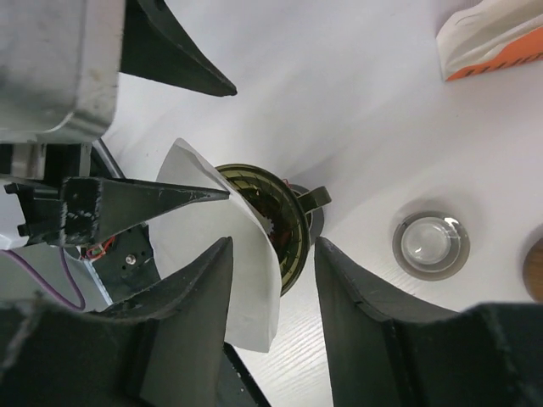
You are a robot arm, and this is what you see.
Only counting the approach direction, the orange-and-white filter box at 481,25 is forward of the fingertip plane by 29.4 centimeters.
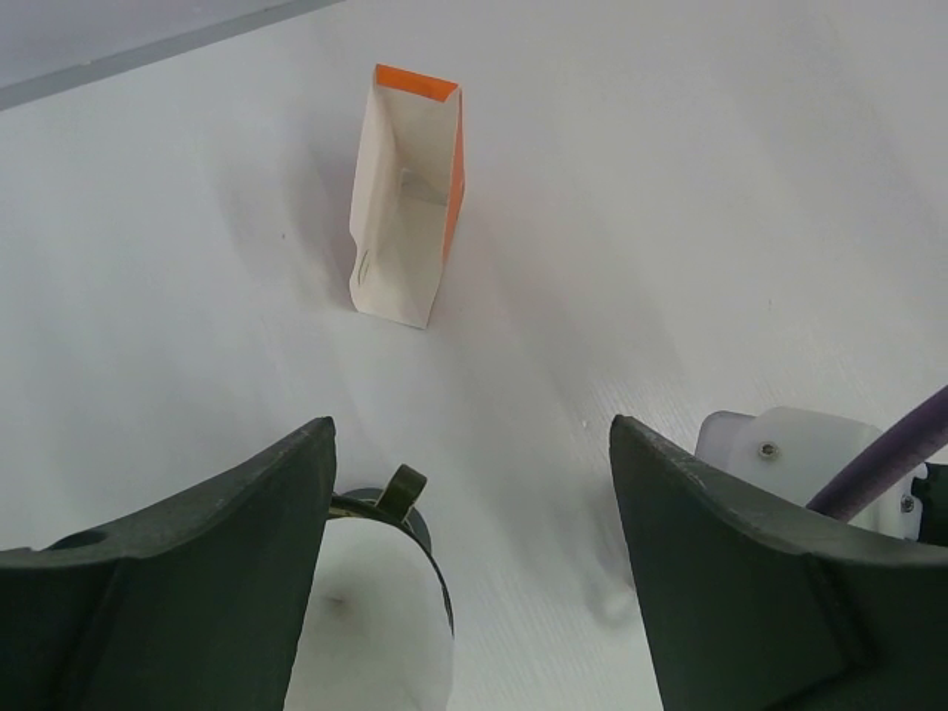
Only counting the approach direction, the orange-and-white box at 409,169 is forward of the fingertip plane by 31.4 centimeters.
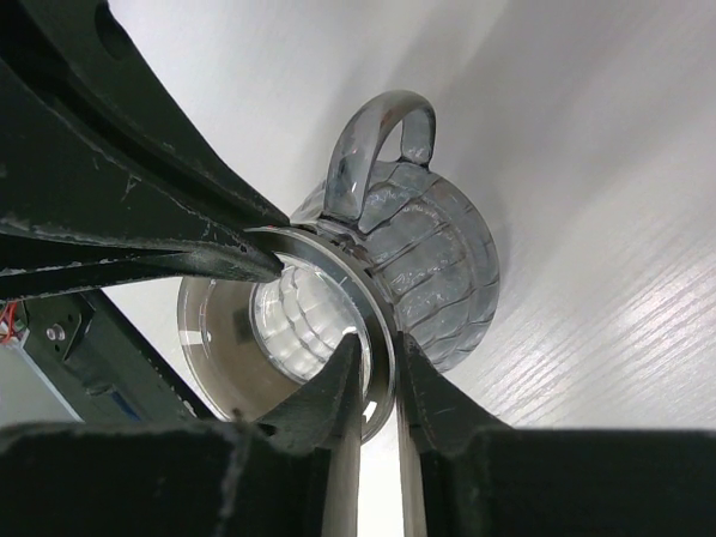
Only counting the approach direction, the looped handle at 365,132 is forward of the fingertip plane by 5.7 centimeters.
